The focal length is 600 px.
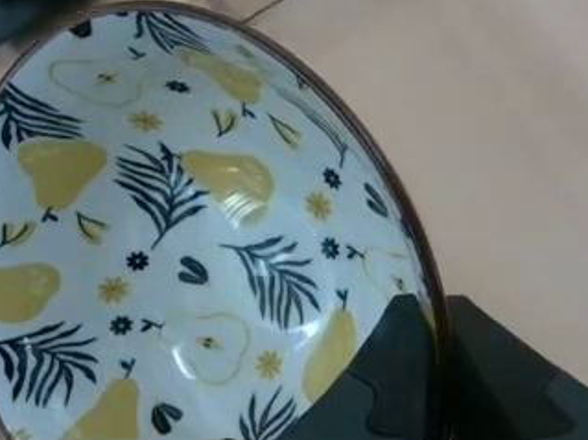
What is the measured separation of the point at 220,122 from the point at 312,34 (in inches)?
6.63

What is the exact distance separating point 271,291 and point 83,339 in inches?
2.04

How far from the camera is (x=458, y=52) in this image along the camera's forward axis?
0.770 ft

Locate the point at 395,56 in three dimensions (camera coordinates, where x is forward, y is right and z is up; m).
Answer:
(0.253, 0.044, 0.071)

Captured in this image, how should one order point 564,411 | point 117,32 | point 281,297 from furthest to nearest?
point 281,297
point 117,32
point 564,411

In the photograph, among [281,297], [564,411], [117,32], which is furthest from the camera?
[281,297]

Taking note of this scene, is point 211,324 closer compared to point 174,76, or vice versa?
point 174,76

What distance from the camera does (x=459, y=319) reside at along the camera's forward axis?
3.61 inches

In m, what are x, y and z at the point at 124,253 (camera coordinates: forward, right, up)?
(0.165, -0.044, -0.009)

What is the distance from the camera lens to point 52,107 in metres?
0.15

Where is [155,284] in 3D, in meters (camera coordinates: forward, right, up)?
(0.164, -0.036, -0.017)

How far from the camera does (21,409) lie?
156mm

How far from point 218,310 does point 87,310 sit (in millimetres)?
35

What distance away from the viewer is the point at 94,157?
0.16 metres

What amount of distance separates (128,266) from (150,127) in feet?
0.13

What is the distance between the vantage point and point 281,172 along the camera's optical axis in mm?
141

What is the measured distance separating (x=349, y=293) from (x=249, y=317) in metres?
0.03

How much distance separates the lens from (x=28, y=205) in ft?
0.52

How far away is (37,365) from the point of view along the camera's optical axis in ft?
0.53

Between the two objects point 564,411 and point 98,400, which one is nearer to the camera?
point 564,411

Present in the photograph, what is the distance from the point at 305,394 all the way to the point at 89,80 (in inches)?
3.48

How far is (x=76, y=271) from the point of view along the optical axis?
0.17 meters

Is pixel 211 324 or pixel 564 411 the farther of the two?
pixel 211 324
